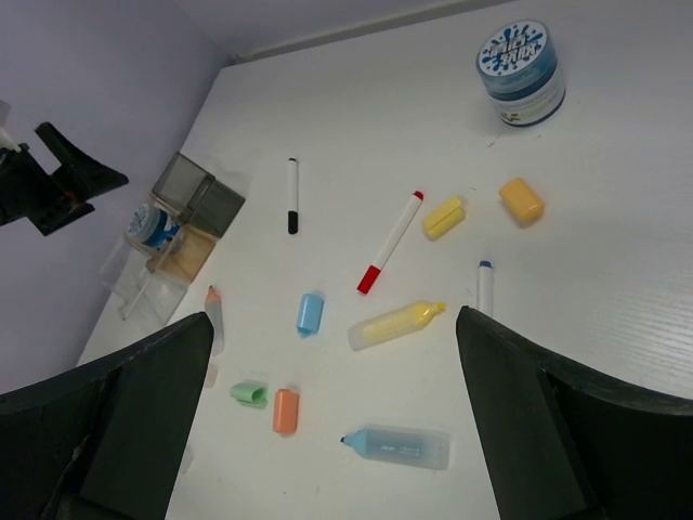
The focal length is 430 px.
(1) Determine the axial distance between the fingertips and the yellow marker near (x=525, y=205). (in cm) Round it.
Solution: Only counting the approach direction, the yellow marker near (x=525, y=205) is forward of the fingertip plane by 19 centimeters.
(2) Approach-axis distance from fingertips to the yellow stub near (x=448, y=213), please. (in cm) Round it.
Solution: The along-axis distance from the fingertips to the yellow stub near (x=448, y=213) works out to 22 centimeters.
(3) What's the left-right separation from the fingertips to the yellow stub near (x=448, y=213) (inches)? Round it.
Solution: For the fingers to line up with the yellow stub near (x=448, y=213), the hand should shift 4 inches to the right.
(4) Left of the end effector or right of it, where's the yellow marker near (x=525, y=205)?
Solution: To reach the yellow marker near (x=525, y=205), the hand has to go right.
